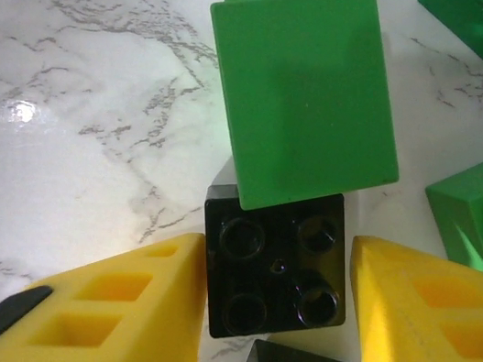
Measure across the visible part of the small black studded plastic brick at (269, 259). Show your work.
True span ≈ 3.3 cm
Endpoints: (206, 261), (344, 258)
Span in the image = √((344 − 206)² + (261 − 258)²) = 138 px
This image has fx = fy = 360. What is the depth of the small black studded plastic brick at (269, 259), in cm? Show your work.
Distance from the camera = focal length × true span / span in the image = 360 × 3.3 / 138 = 8.6 cm
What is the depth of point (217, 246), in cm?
8.2
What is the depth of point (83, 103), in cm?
9.1
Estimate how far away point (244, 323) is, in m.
0.083
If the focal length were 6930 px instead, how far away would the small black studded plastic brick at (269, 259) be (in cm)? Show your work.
Distance from the camera = focal length × true span / span in the image = 6930 × 3.3 / 138 = 165.7 cm
